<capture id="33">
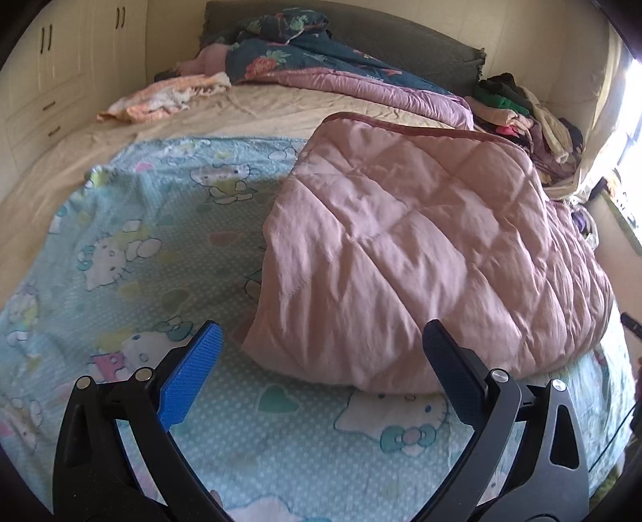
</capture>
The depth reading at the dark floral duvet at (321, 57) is 86.9 cm.
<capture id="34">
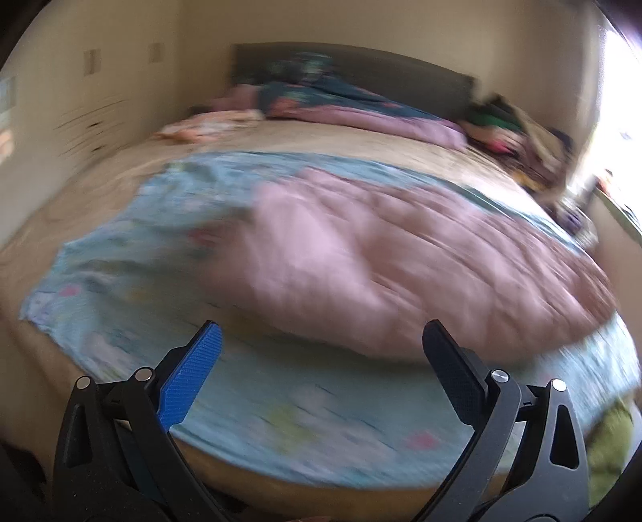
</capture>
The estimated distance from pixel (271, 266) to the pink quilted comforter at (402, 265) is 10.3 cm.
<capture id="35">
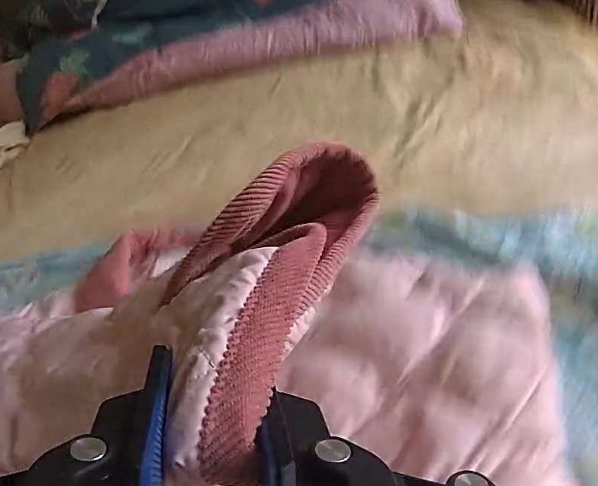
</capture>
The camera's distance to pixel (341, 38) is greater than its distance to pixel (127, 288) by 57.5 cm.
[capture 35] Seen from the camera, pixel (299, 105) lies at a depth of 79.4 cm.
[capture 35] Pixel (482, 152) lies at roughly 55.0 cm from the camera.
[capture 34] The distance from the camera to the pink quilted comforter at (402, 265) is 19.3 cm.
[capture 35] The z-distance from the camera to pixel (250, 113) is 80.9 cm.
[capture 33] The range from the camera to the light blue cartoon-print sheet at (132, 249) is 22.7 cm.
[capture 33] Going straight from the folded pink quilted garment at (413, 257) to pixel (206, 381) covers 17.4 cm.
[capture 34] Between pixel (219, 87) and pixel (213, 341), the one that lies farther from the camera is pixel (219, 87).
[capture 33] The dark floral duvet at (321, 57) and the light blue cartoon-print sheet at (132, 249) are 113.4 cm apart.
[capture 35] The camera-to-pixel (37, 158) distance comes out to 95.0 cm.
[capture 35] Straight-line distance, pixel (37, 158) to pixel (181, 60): 42.2 cm.
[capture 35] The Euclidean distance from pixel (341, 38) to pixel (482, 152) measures 56.6 cm.
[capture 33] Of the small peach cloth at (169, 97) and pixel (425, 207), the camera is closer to pixel (425, 207).
